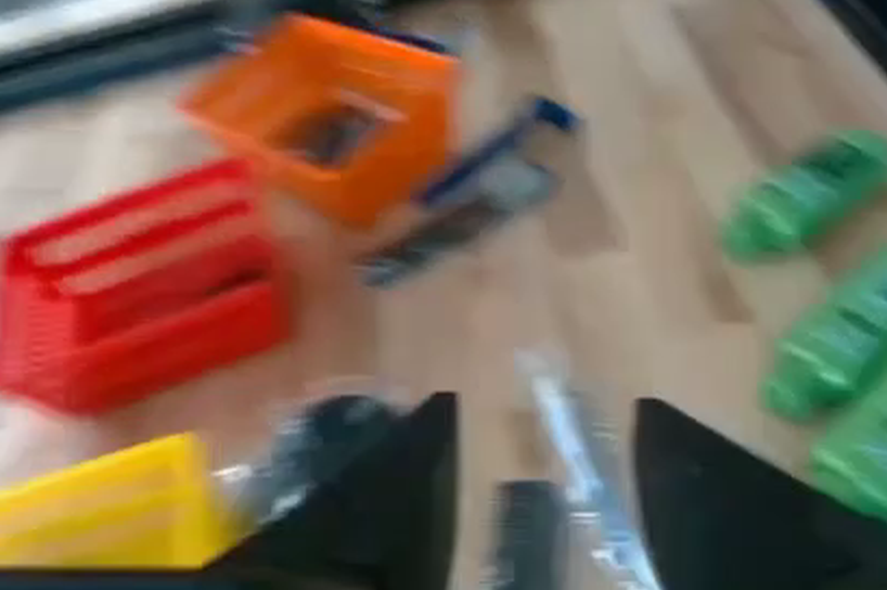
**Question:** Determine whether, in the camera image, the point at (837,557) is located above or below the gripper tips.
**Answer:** below

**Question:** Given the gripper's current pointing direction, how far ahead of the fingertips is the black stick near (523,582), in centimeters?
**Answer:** 14.6

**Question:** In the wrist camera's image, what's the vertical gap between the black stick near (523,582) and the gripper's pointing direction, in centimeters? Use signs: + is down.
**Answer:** +15.2

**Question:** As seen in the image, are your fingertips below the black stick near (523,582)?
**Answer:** no

